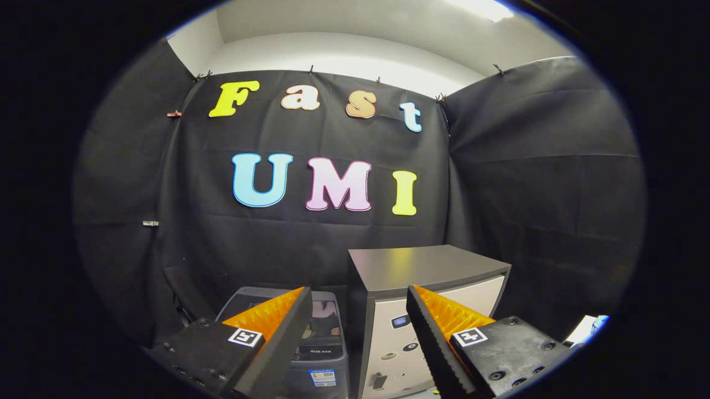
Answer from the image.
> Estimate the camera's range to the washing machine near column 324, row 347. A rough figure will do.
35 cm.
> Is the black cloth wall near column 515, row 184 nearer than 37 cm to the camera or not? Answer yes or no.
No.
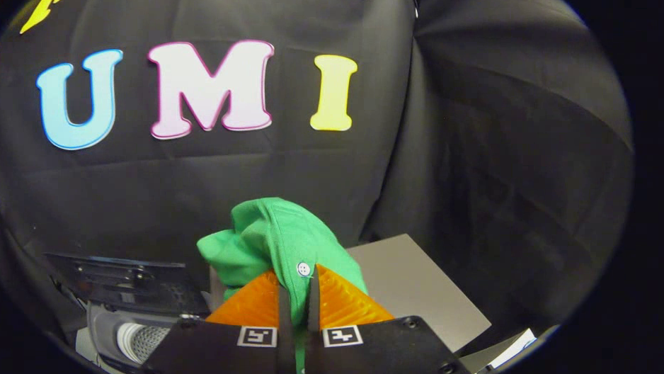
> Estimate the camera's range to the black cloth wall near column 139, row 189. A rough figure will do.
52 cm.
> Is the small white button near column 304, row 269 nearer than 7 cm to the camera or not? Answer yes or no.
No.
